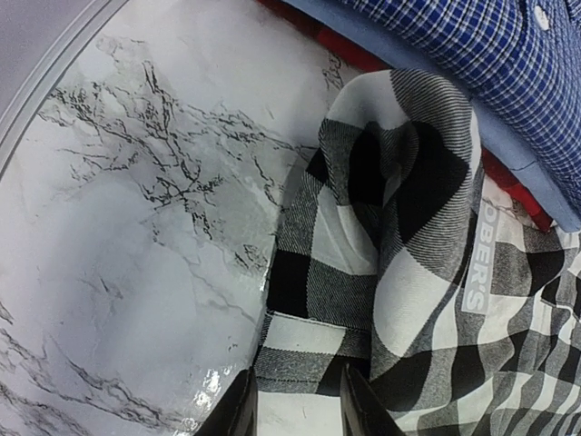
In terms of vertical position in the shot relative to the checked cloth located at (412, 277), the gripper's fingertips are further down.
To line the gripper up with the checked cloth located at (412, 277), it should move 4 centimetres right and 3 centimetres up.
